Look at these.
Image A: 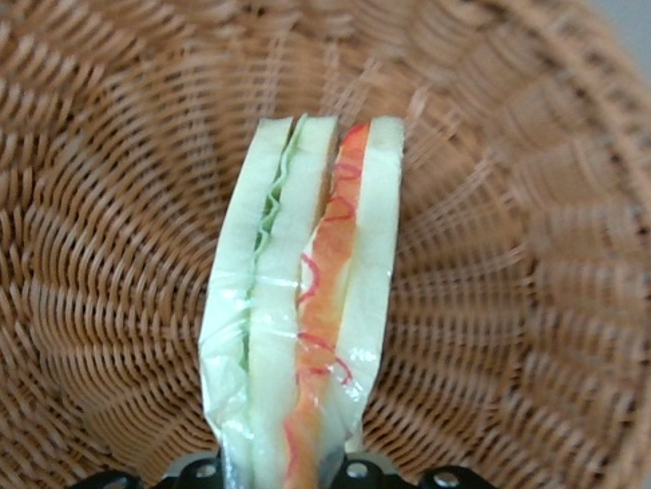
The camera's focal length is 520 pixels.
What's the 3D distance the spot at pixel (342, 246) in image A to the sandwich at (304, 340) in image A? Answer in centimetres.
~2.5 cm
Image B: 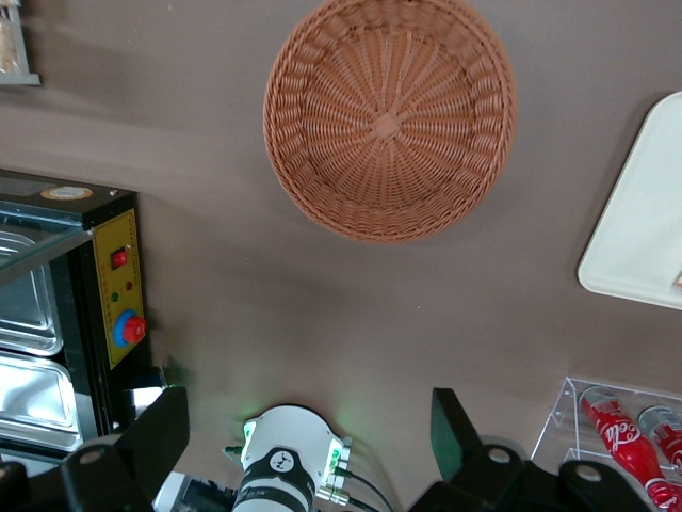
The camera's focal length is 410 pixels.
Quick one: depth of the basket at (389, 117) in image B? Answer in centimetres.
~52.5 cm
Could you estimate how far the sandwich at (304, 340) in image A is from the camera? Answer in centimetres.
~12.2 cm
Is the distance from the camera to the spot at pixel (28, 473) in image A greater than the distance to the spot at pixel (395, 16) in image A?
Yes
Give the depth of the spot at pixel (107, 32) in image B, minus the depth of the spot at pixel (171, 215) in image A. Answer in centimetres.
32.5 cm
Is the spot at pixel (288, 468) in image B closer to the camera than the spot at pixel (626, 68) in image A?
No
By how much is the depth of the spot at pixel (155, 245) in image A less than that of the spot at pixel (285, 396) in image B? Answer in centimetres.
53.4 cm
